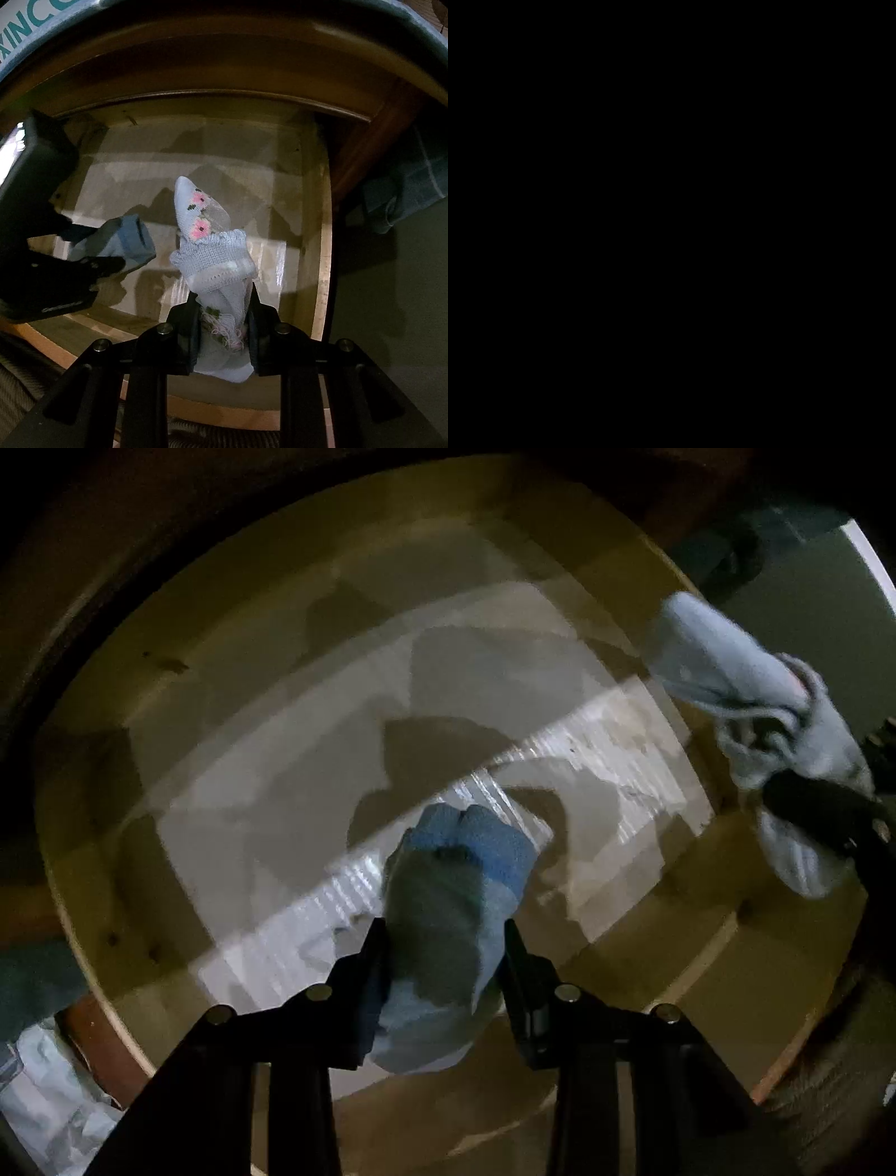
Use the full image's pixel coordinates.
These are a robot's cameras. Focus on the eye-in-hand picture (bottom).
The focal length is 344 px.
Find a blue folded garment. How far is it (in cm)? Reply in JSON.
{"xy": [454, 897], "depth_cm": 8.6}
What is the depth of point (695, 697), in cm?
7.2
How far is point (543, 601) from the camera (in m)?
0.168
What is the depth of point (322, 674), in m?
0.155
